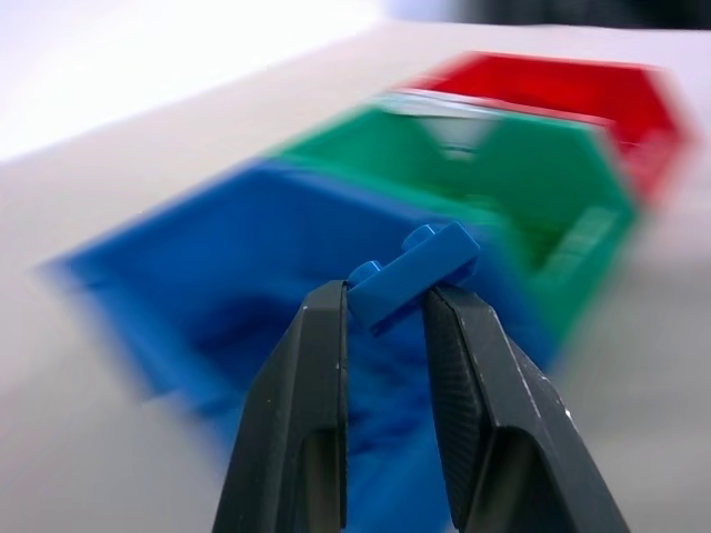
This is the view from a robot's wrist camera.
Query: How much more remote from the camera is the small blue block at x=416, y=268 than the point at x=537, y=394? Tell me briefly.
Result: Roughly 30 mm.
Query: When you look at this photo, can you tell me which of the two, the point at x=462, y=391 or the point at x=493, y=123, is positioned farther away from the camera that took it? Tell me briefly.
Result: The point at x=493, y=123 is further.
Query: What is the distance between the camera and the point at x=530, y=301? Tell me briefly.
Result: About 175 mm.
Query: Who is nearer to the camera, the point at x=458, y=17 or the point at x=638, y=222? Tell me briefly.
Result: It looks like the point at x=638, y=222 is nearer.
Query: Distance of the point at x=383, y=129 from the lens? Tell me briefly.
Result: 292 mm.
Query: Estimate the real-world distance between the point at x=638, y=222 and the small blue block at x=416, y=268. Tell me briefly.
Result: Somewhere around 221 mm.
